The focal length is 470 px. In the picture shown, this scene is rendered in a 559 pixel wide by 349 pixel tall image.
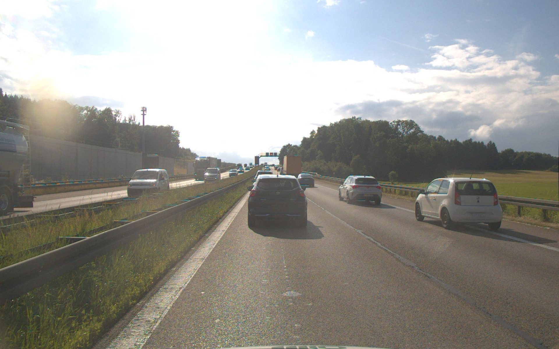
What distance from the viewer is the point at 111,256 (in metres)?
6.78

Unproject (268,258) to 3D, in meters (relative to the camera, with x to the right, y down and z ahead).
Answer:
(-0.29, 1.51, 8.56)

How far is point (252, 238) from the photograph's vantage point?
1108 centimetres

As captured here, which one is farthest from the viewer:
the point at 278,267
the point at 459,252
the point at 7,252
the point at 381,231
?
the point at 381,231

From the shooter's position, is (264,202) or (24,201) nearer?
(264,202)

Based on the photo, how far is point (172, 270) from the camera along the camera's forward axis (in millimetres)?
7401

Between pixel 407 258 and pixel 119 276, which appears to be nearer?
pixel 119 276

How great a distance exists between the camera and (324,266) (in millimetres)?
7814

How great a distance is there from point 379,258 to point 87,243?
5.24 meters

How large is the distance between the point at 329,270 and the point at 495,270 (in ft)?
9.13

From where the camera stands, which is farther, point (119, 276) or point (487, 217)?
point (487, 217)

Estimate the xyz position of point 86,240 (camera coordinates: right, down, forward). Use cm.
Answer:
(-248, 82, 590)

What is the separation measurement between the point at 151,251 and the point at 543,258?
713cm

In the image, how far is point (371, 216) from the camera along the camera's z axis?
1730 cm

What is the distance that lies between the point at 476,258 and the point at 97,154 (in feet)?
223

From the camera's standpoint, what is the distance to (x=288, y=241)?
10.8 metres

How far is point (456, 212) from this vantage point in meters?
13.4

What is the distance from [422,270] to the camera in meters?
7.52

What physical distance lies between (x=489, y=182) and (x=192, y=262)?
954 centimetres

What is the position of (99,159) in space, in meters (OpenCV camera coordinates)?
(-27.45, -1.78, 69.78)

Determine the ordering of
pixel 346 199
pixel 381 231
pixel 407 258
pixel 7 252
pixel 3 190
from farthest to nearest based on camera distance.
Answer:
1. pixel 346 199
2. pixel 3 190
3. pixel 381 231
4. pixel 407 258
5. pixel 7 252

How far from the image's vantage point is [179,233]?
9.64 m

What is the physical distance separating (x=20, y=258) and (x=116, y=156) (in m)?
76.8
